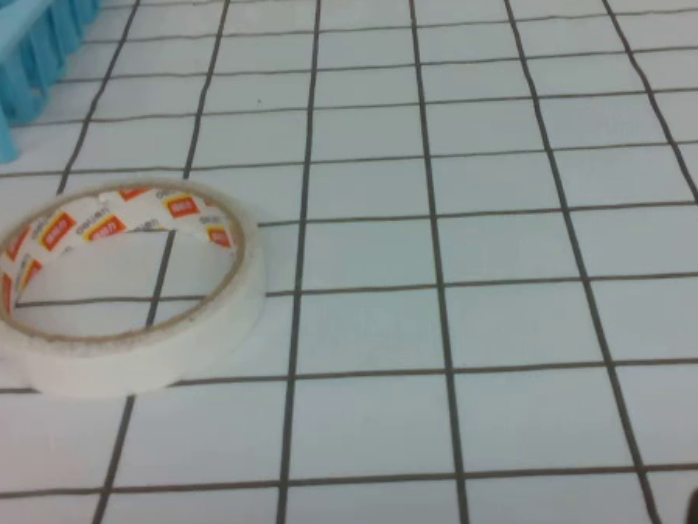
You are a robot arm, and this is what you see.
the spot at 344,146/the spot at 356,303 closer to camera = the spot at 356,303
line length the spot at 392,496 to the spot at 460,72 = 245 mm
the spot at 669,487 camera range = 254 mm
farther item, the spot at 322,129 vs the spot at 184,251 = the spot at 322,129
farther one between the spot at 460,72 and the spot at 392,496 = the spot at 460,72
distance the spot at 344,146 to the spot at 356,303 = 100 mm
